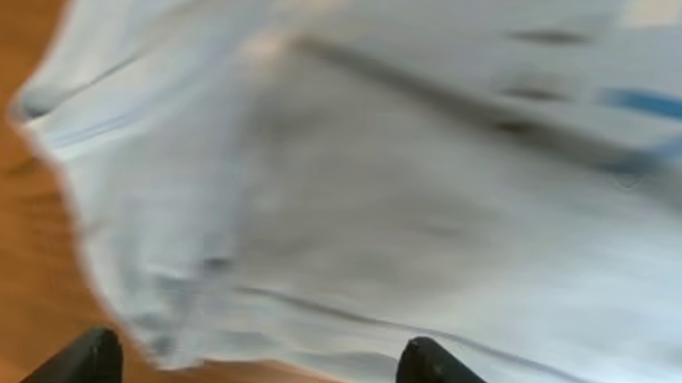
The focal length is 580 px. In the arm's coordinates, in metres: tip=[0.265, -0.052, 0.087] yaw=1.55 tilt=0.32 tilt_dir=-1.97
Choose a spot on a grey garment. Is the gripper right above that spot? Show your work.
Grey garment: pixel (342, 195)
Spot straight below the gripper: (349, 165)
Offset right in the image ≈ -0.002 m
Offset up in the image ≈ -0.010 m
Image right, in the arm's axes = (cos(yaw), sin(yaw)) = (cos(1.55), sin(1.55)) = (0.021, 1.000)
Image up, in the arm's axes = (-sin(yaw), cos(yaw)) = (-1.000, 0.021)
Move = offset right * image right + offset up * image up = -0.002 * (0.021, 1.000) + (-0.010) * (-1.000, 0.021) = (0.010, -0.002) m
Target = tip + move = (0.265, -0.052) + (0.010, -0.002) = (0.275, -0.054) m
Distance to move = sqrt(0.010^2 + (-0.002)^2) = 0.010 m
Lined up (within 0.02 m)? 0.010 < 0.02, so yes
